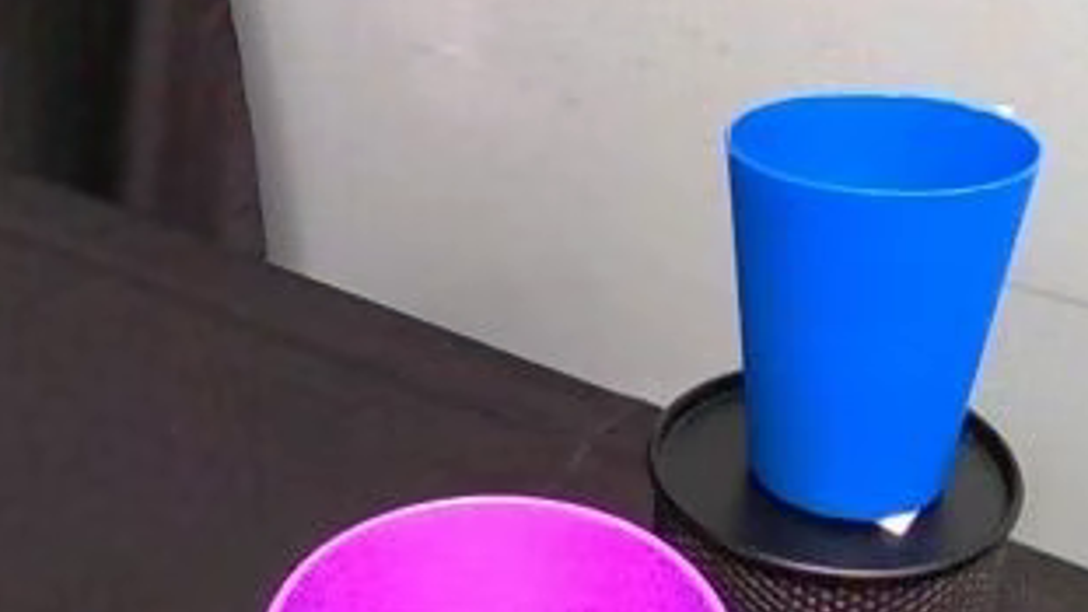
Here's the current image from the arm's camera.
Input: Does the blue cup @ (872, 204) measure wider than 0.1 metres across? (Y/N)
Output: N
